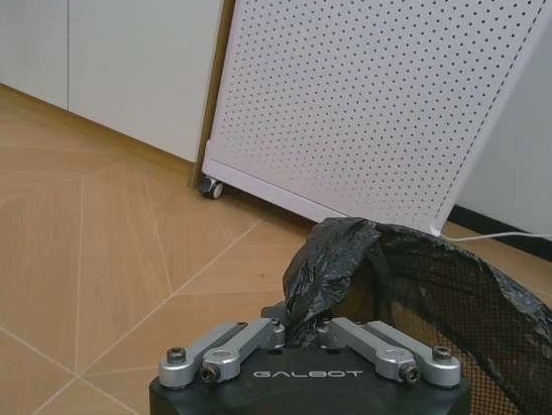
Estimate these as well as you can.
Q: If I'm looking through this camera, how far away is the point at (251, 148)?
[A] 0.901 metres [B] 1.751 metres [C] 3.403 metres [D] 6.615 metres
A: [A] 0.901 metres
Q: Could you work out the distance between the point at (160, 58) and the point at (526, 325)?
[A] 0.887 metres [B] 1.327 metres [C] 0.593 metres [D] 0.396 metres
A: [A] 0.887 metres
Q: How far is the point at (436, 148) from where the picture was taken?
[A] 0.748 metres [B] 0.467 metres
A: [A] 0.748 metres
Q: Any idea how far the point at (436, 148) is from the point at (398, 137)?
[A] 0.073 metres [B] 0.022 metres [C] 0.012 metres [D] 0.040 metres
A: [A] 0.073 metres
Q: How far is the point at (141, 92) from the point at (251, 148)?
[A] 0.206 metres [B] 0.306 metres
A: [B] 0.306 metres
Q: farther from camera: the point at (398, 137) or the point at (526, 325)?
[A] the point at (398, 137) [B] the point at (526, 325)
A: [A] the point at (398, 137)
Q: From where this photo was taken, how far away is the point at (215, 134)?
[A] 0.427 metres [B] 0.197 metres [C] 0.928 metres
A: [C] 0.928 metres
